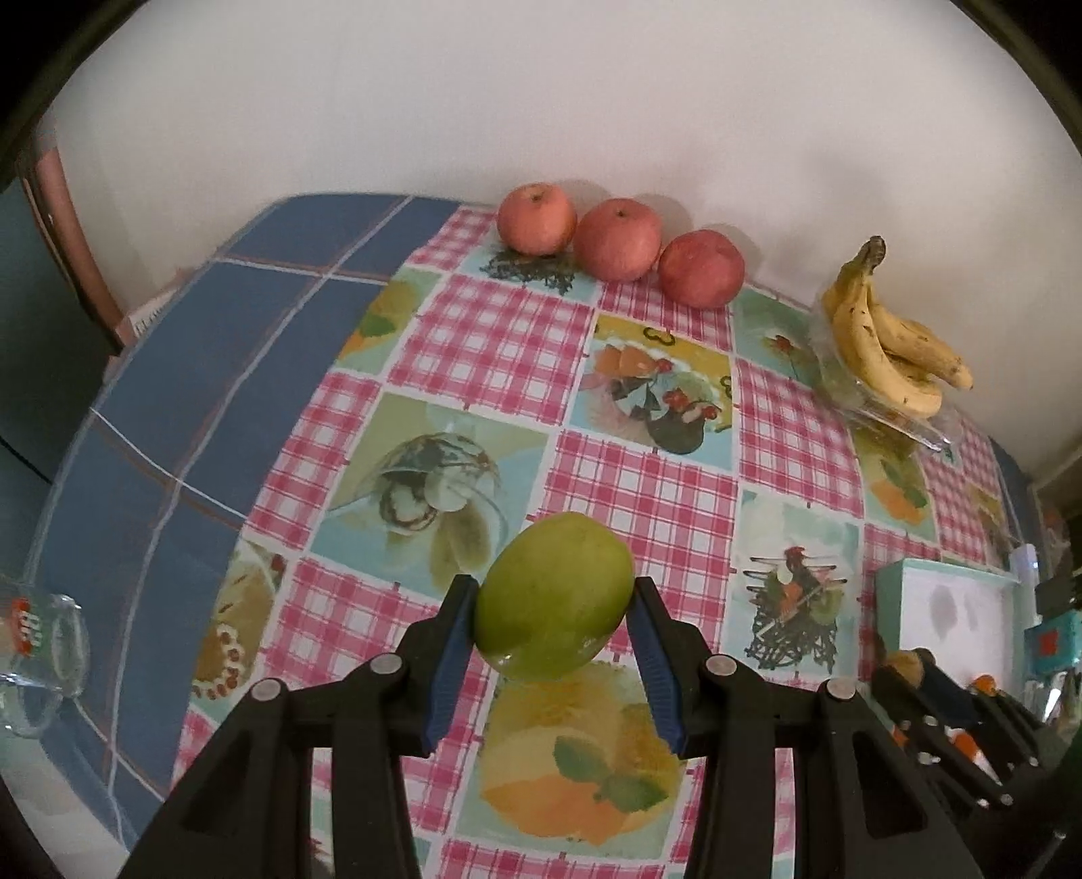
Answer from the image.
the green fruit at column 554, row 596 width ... 3 centimeters
